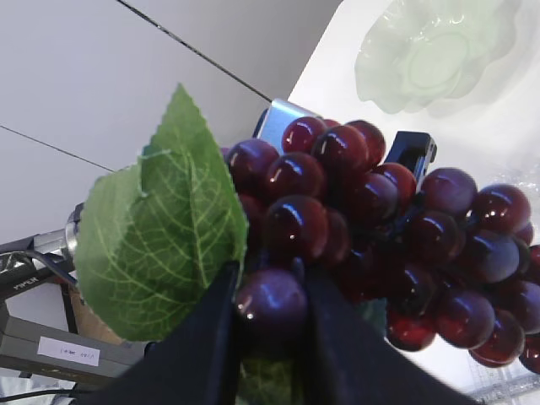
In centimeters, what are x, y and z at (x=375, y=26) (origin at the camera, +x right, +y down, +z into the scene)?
(16.5, -25.6, 66.6)

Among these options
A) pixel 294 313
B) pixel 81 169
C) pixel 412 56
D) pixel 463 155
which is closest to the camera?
pixel 294 313

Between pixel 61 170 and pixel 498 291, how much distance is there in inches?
53.78

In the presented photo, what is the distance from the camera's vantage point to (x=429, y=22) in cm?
63.6

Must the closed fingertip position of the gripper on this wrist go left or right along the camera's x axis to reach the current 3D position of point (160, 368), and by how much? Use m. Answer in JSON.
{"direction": "left", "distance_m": 0.017}

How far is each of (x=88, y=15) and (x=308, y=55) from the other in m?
0.620

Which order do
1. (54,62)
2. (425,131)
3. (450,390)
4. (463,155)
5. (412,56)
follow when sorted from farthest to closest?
1. (54,62)
2. (412,56)
3. (425,131)
4. (463,155)
5. (450,390)

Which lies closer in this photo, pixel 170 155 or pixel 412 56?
pixel 170 155

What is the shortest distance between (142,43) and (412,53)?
30.46 inches

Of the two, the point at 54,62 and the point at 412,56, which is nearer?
the point at 412,56

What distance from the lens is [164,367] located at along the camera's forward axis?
0.070 metres

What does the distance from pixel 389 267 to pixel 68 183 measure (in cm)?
137.6

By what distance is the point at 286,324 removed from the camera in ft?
0.289

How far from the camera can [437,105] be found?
23.30 inches

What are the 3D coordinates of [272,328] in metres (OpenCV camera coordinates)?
(0.000, 0.030, 0.088)

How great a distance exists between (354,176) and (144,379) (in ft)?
0.311

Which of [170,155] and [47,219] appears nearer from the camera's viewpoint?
[170,155]

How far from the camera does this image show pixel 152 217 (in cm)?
10.5

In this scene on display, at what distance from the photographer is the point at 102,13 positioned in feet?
3.487

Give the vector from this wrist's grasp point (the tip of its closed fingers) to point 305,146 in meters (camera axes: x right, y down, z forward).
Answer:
(0.013, -0.040, 0.026)

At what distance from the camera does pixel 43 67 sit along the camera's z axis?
109.4cm

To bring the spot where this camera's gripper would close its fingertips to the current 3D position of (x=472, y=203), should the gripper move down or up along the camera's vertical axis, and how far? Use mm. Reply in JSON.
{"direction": "up", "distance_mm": 19}

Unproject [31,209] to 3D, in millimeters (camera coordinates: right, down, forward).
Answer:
(-778, 76, 1355)

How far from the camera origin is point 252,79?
128.1 cm

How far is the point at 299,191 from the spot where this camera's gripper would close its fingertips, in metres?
0.026

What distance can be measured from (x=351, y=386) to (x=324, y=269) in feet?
0.179

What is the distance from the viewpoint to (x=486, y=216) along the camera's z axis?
14.5cm
